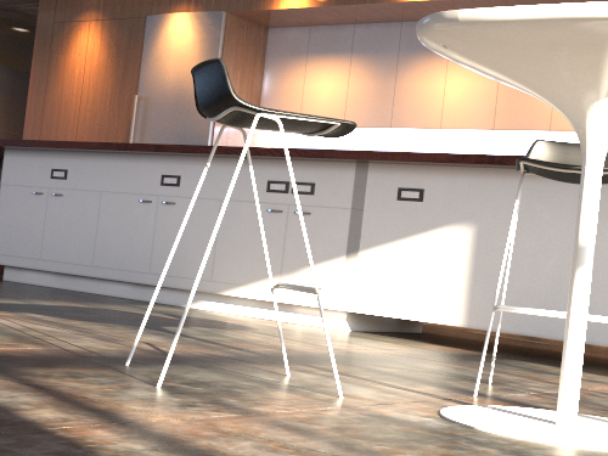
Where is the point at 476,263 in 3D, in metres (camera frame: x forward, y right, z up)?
(5.31, 0.86, -0.18)

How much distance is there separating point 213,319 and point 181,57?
4502mm

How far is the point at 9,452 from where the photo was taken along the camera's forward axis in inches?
65.5

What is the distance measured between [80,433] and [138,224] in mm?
4978

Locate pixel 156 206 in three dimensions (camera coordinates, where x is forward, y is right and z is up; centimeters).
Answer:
(672, -90, 13)

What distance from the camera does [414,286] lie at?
217 inches

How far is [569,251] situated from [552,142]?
1605 mm

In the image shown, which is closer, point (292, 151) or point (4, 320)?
point (4, 320)

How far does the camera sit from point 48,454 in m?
1.68

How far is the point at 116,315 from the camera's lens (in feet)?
16.8

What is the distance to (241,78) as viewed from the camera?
9628 mm

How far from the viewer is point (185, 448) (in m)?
1.84

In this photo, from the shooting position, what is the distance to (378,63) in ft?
29.8

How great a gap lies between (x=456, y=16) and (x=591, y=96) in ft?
1.26

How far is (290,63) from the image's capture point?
9670 mm

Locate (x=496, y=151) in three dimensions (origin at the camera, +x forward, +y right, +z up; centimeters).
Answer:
(856, 155, 62)

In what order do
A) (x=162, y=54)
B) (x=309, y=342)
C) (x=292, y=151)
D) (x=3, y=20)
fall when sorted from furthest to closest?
(x=3, y=20) → (x=162, y=54) → (x=292, y=151) → (x=309, y=342)

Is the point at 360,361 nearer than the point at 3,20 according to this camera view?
Yes

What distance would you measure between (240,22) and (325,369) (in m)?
6.50

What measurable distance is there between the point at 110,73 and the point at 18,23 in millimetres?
2680

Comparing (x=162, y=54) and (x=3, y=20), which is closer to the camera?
(x=162, y=54)

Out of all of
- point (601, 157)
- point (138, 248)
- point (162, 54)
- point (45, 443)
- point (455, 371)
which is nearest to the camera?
point (45, 443)

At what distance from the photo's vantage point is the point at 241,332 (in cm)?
484
